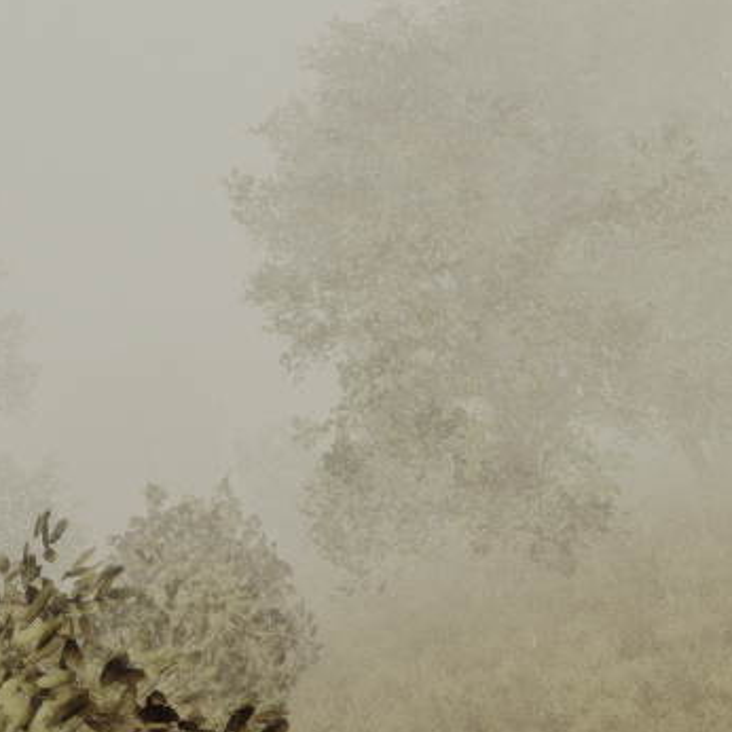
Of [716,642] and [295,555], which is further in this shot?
[295,555]

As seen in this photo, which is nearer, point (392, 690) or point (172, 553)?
point (392, 690)

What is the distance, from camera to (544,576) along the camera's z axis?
41.1 feet

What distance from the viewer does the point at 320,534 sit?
509 inches

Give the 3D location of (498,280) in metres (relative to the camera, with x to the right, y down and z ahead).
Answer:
(2.24, -1.55, 11.68)

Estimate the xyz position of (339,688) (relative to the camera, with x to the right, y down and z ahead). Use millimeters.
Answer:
(-459, 4831, 11178)

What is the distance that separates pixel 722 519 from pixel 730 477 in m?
3.55

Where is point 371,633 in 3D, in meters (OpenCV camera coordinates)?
(0.03, 4.44, 12.34)

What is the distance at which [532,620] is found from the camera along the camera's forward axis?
1129 centimetres

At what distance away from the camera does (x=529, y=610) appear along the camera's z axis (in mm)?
12407

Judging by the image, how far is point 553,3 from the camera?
46.2ft

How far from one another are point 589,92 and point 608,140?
4.10 feet

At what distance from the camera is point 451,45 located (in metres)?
12.8

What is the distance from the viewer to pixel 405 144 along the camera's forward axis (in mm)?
10971

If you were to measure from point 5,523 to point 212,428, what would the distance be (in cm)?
2756

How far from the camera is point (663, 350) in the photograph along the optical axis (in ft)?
40.4

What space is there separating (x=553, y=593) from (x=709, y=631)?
3.48 meters

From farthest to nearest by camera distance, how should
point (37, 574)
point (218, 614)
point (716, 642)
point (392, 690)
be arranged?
1. point (392, 690)
2. point (716, 642)
3. point (218, 614)
4. point (37, 574)

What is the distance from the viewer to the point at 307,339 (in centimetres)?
1103

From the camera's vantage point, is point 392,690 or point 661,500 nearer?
point 392,690

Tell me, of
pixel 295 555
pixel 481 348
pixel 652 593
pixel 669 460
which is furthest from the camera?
pixel 295 555
